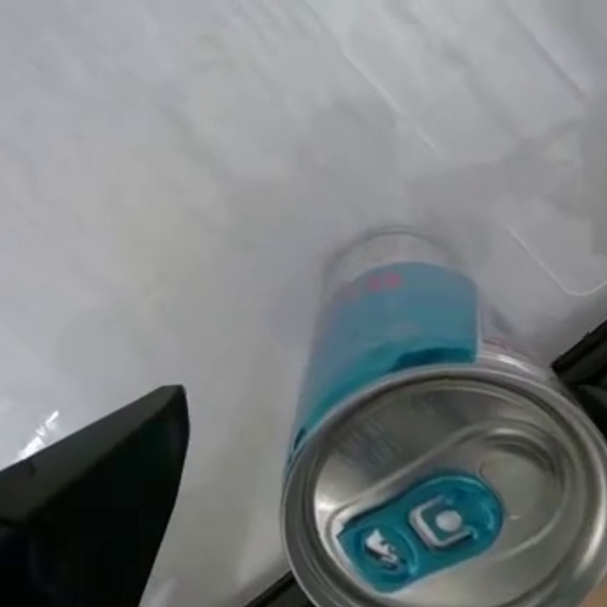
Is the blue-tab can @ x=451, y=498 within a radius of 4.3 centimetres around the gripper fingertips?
yes
